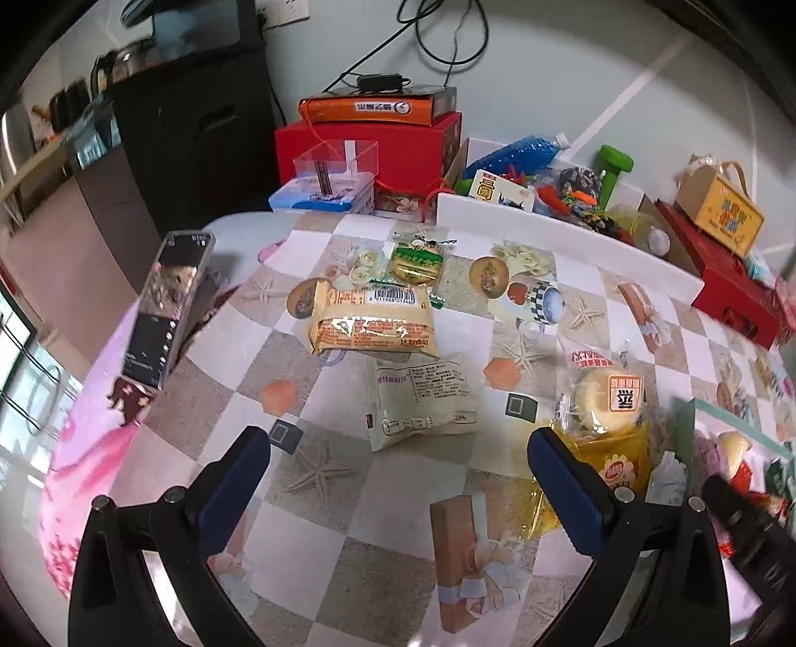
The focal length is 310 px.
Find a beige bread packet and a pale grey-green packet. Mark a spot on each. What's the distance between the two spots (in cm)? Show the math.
Beige bread packet: at (372, 322), depth ≈ 22.4 cm
Pale grey-green packet: at (422, 400), depth ≈ 19.9 cm
Gap across the image ≈ 6.3 cm
Depth gap = 22.4 − 19.9 = 2.5 cm
Distance = √(gap across the image² + depth gap²) = √(6.3² + 2.5²) = 6.8 cm
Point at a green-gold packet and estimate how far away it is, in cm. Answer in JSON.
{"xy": [415, 262], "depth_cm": 27.1}
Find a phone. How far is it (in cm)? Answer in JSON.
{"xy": [166, 309], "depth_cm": 23.0}
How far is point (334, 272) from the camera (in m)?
0.30
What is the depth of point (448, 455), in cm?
19.5
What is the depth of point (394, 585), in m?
0.14
